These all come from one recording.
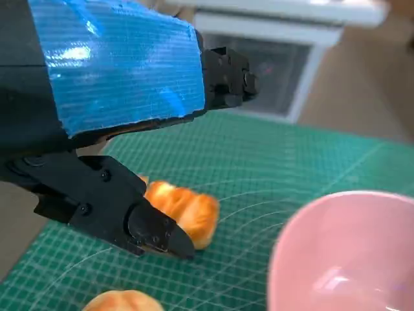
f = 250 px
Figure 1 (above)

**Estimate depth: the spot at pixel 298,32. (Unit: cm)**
86.1 cm

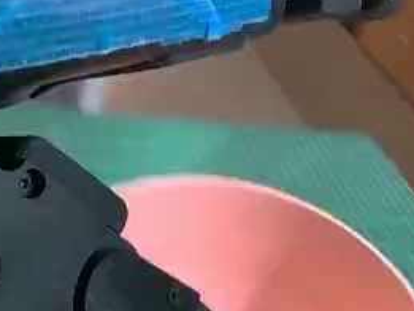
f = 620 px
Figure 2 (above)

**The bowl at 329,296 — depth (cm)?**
35.0 cm

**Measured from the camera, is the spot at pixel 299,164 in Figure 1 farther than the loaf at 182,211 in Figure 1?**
yes

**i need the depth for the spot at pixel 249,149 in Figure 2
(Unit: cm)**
57.7 cm

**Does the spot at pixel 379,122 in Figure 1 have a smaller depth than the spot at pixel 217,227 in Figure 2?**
no

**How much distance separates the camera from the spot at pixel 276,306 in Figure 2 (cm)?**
36.6 cm

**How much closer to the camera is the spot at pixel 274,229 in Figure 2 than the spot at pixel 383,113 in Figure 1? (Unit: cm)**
127.6 cm

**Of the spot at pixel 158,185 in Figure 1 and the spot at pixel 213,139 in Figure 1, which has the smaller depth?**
the spot at pixel 158,185 in Figure 1

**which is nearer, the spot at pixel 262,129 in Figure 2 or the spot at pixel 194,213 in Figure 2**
the spot at pixel 194,213 in Figure 2

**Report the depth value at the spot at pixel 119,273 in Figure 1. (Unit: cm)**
24.3 cm

